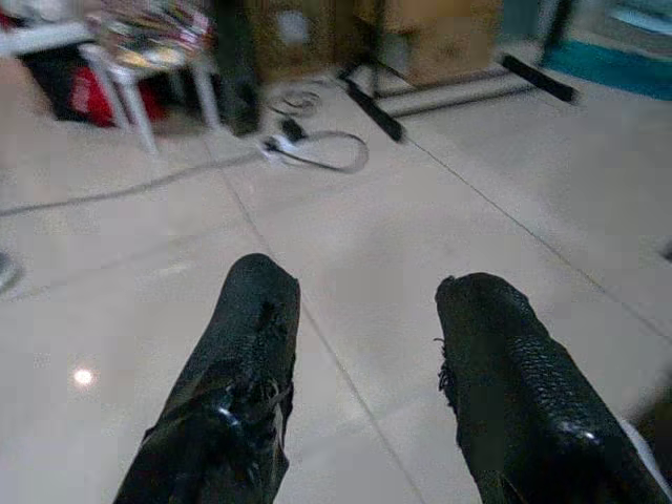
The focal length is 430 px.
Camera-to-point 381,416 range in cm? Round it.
Point 381,416 sits about 73 centimeters away.

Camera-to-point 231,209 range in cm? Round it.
Point 231,209 sits about 104 centimeters away.

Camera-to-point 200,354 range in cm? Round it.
Point 200,354 sits about 7 centimeters away.

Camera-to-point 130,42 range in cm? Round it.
Point 130,42 sits about 108 centimeters away.

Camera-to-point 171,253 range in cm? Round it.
Point 171,253 sits about 93 centimeters away.

